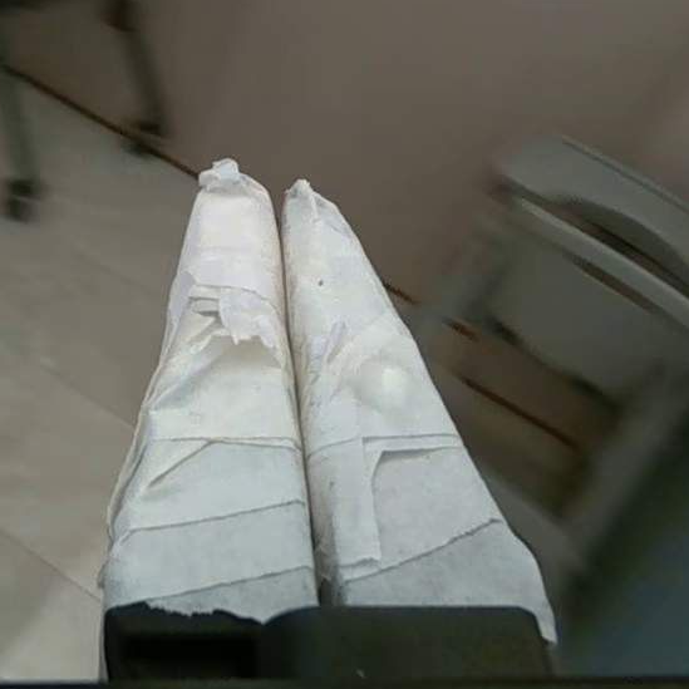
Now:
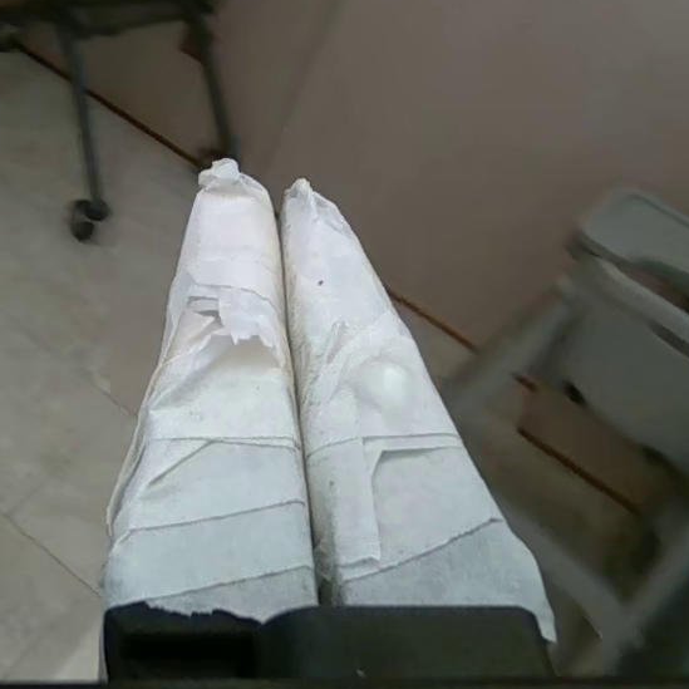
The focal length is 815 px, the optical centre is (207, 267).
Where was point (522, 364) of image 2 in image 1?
[454, 309]
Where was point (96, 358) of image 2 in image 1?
[37, 335]
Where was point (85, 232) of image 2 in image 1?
[17, 211]
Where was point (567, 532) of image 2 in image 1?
[510, 470]
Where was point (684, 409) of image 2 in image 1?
[608, 338]
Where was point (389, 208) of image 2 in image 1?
[321, 168]
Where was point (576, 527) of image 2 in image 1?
[518, 465]
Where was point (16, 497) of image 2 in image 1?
out of view
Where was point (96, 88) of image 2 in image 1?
[17, 65]
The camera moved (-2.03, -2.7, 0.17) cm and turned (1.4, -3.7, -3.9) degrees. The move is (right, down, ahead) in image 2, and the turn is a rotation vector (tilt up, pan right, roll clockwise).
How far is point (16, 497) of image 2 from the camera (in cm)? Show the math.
In image 1: out of view, so can't triangulate
Depth ~ 143.0 cm
